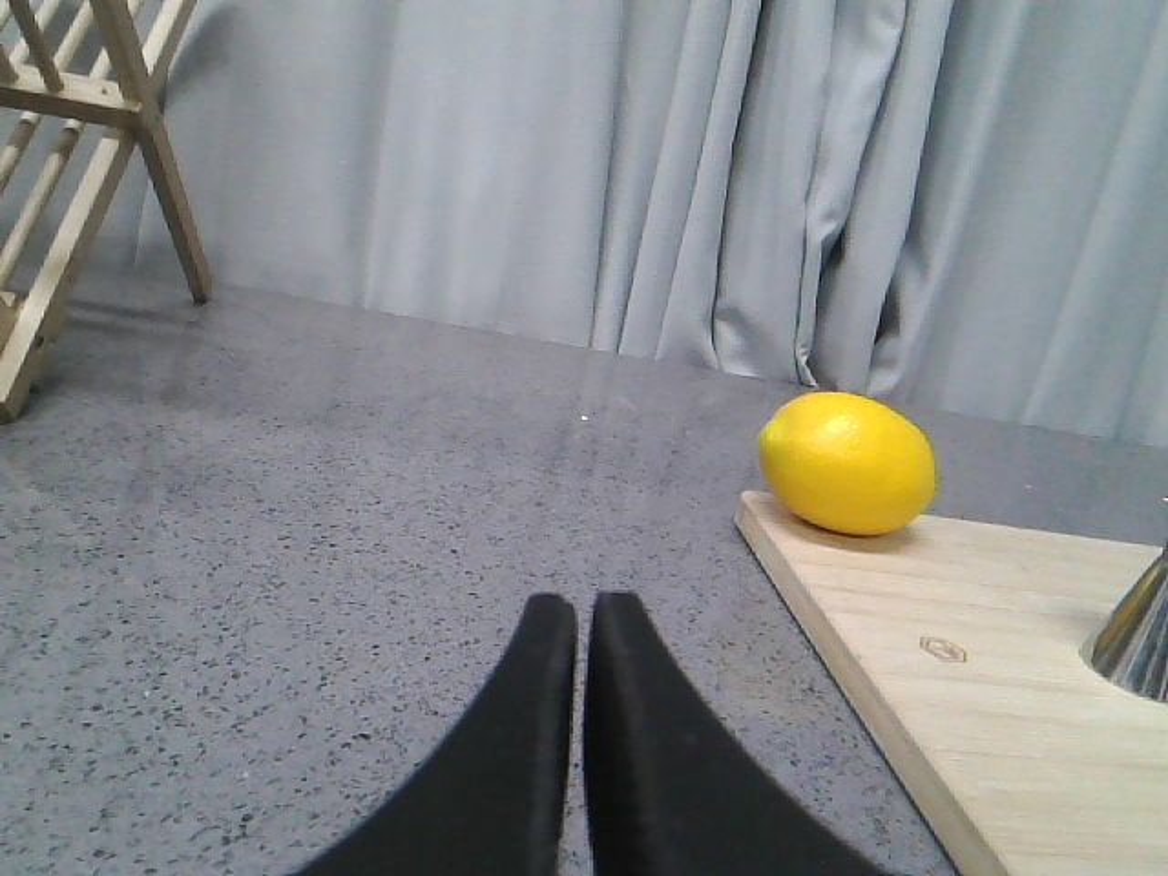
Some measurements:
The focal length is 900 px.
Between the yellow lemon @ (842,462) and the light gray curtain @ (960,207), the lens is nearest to the yellow lemon.
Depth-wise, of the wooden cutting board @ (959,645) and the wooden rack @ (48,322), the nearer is the wooden cutting board.
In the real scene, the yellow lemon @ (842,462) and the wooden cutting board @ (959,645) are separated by 0.087m, point to point.
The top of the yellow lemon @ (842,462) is 0.080m above the tabletop.
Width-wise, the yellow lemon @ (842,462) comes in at 0.079m.
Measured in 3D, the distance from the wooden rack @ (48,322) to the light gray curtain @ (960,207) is 0.668m.
